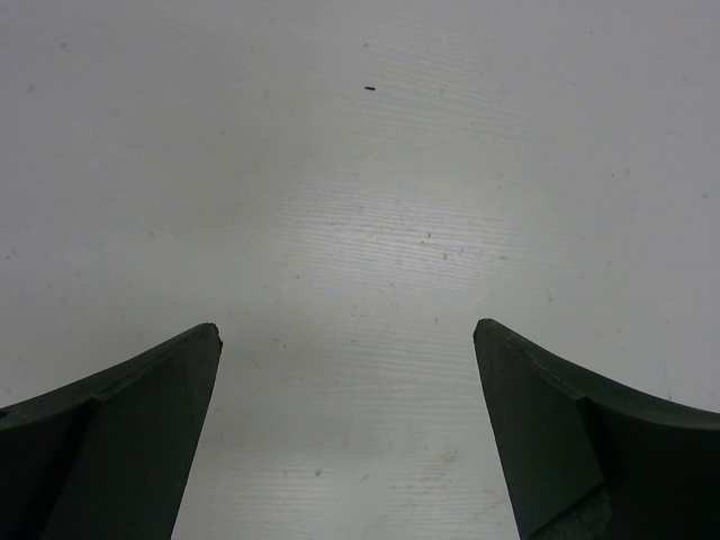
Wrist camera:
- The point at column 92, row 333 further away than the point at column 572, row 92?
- no
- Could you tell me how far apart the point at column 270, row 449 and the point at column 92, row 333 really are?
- 5.2 inches
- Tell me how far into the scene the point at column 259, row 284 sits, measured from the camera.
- 11.4 inches
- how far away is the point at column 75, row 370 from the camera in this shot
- 10.7 inches
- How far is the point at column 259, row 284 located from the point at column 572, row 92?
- 10.5 inches
